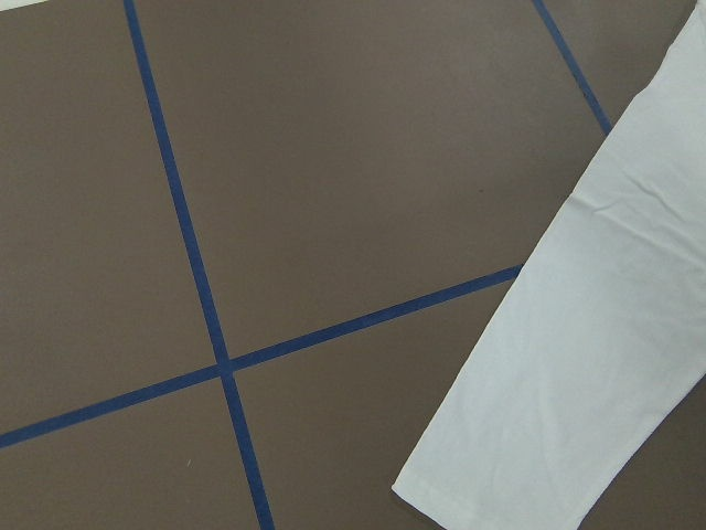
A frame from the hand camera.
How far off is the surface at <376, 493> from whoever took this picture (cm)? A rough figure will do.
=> 38 cm
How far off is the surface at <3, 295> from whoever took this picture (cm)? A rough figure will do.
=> 41 cm
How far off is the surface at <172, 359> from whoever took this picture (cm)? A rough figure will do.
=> 41 cm
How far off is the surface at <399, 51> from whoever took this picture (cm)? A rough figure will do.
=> 50 cm
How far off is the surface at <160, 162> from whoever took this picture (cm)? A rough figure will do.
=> 46 cm
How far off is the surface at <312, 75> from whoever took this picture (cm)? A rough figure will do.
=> 49 cm
